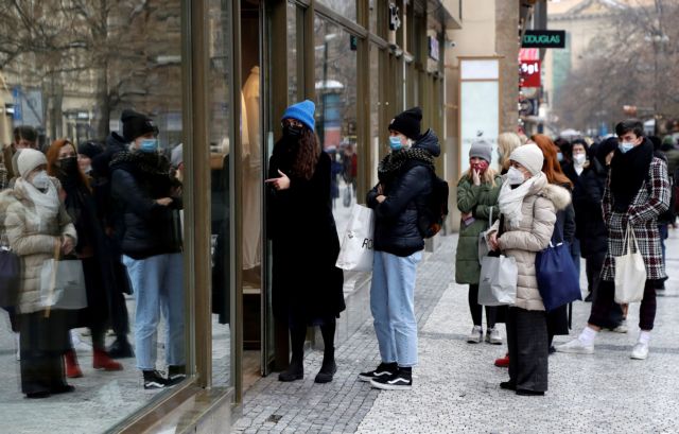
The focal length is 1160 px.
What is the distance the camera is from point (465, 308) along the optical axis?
37.7ft

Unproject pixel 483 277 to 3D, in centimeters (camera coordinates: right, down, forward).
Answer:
(94, 40, 761)

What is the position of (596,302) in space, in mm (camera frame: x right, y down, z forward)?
(2013, 672, 9094)

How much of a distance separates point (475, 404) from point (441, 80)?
13.6 meters

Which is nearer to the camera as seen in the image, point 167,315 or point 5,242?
point 5,242

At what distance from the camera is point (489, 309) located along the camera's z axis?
9375 mm

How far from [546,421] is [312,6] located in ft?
12.3

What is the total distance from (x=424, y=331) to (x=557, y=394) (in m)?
2.62

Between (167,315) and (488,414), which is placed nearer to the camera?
(167,315)

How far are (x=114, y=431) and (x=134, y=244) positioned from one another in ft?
2.79

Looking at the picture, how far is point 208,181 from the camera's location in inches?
235

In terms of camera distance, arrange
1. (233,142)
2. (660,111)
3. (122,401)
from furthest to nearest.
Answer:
1. (660,111)
2. (233,142)
3. (122,401)

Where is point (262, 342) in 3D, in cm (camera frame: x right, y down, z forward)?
(-52, 84, 780)

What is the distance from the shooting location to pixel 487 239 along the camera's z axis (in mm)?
7656

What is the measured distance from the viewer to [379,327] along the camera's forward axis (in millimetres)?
7711

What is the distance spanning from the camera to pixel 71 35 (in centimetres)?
439

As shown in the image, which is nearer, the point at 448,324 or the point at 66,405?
the point at 66,405

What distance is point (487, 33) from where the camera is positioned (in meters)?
21.8

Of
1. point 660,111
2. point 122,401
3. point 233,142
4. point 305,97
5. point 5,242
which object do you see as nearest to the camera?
point 5,242

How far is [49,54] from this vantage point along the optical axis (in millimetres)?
4203

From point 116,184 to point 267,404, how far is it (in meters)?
2.51

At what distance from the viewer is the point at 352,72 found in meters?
10.9

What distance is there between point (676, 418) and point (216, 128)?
10.5ft
